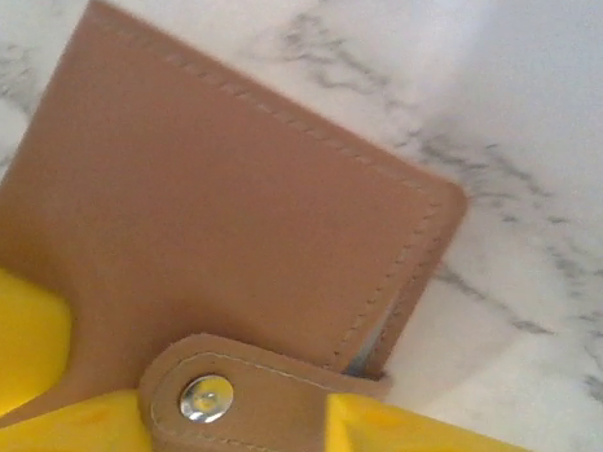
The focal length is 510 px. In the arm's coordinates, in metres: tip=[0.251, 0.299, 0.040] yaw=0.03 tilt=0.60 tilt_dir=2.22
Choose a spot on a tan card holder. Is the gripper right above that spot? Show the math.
Tan card holder: pixel (219, 232)
Going straight down, the gripper lands at: (238, 417)
Gap right in the picture ≈ 0.002 m
Gap up in the picture ≈ 0.033 m
Picture right, in the arm's axes = (cos(yaw), sin(yaw)) = (cos(0.03), sin(0.03)) = (1.000, 0.030)
Picture up, in the arm's axes = (-sin(yaw), cos(yaw)) = (-0.030, 1.000)
Move = gap right × picture right + gap up × picture up = 0.002 × (1.000, 0.030) + 0.033 × (-0.030, 1.000) = (0.001, 0.033) m
New position = tip + move = (0.251, 0.299) + (0.001, 0.033) = (0.252, 0.332) m
Distance to move = √(0.001² + 0.033²) = 0.033 m
Lined up (within 0.02 m)? 0.033 ≥ 0.02, so no
